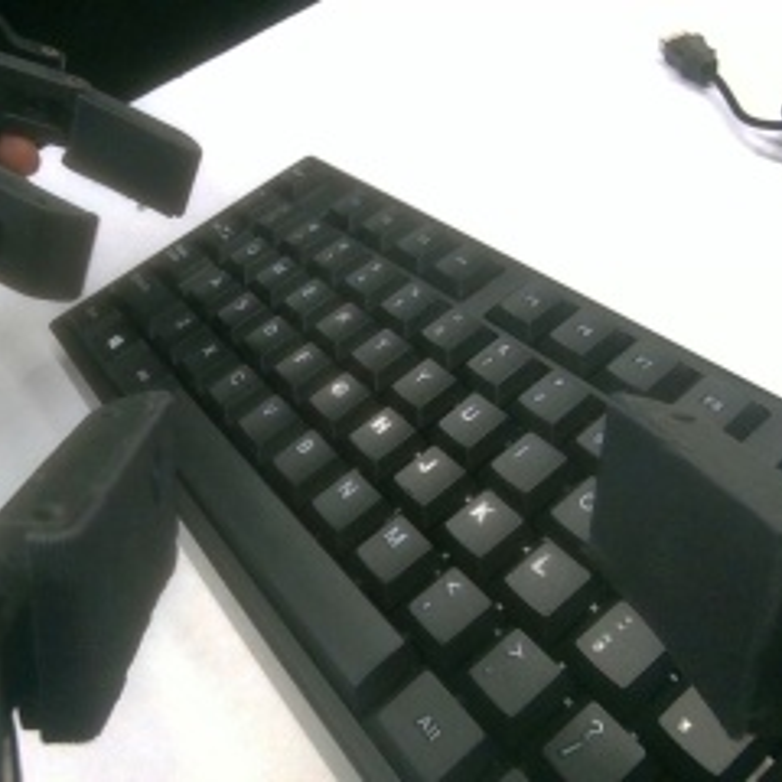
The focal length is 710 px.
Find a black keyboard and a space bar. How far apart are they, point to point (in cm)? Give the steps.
Black keyboard: at (395, 369), depth ~ 20.3 cm
Space bar: at (353, 643), depth ~ 15.3 cm
Offset across the image ~ 6.2 cm
Depth offset = 20.3 - 15.3 = 5.0 cm
Straight-line distance = sqrt(offset across the image**2 + depth offset**2) = sqrt(6.2**2 + 5.0**2) = 8.0 cm
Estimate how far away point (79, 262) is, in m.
0.16
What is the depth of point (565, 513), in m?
0.16
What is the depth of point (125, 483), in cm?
6.8
